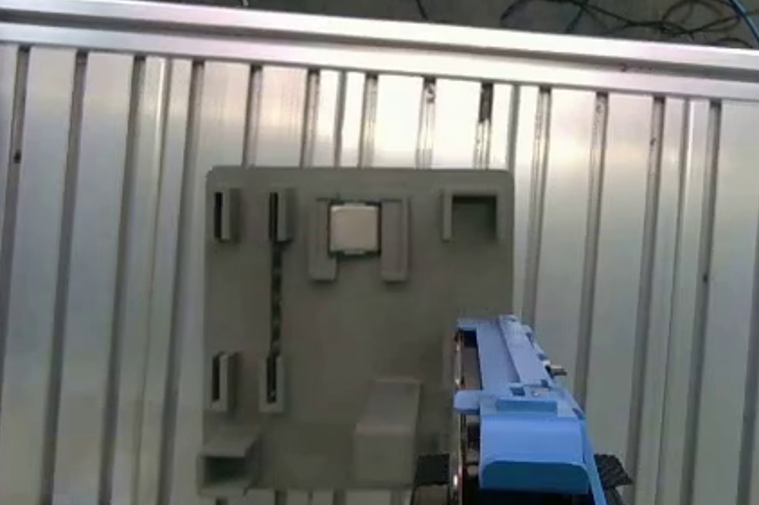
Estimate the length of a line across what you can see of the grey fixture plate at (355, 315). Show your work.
Real span ≈ 21.5 cm
Edges: (350, 489), (359, 169)
Span in pixels = √((359 − 350)² + (489 − 169)²) = 320 px
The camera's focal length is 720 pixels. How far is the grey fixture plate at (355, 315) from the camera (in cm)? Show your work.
Distance from the camera = focal length × real span ÷ span in pixels = 720 × 21.5 ÷ 320 = 48.4 cm
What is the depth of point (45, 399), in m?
0.484
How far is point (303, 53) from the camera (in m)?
0.491
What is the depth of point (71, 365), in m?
0.484
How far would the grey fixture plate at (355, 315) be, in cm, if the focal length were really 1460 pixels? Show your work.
Distance from the camera = focal length × real span ÷ span in pixels = 1460 × 21.5 ÷ 320 = 98.1 cm
